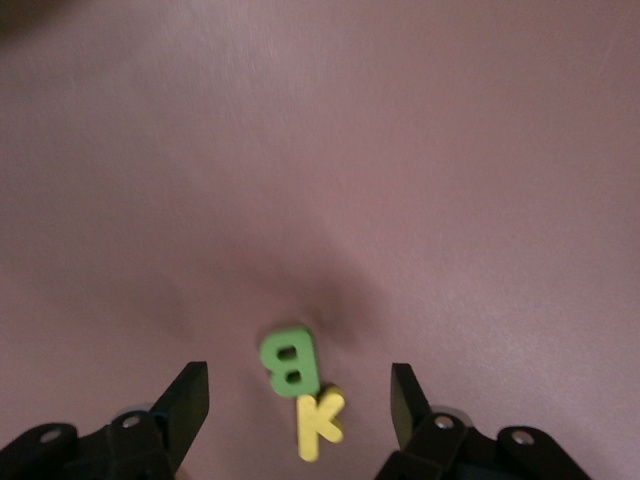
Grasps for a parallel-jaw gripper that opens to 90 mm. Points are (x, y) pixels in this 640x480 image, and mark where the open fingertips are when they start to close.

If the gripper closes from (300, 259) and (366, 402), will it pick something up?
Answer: No

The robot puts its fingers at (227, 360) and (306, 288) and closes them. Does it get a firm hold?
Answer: No

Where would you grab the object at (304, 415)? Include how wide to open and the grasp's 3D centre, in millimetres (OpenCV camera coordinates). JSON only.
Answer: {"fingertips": [[265, 319], [331, 458]], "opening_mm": 77, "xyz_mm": [-12, 71, 189]}

